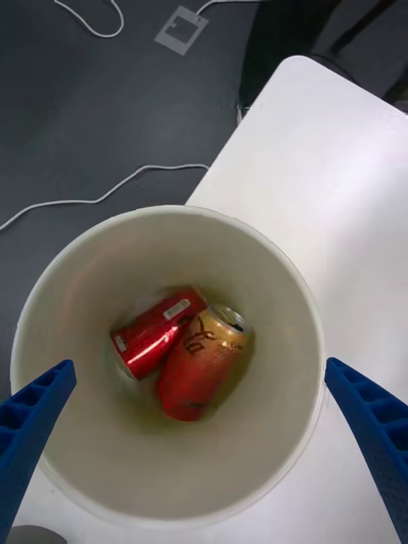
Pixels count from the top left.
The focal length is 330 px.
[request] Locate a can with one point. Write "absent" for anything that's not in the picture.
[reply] (202,363)
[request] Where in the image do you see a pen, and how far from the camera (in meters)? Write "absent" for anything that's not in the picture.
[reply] absent
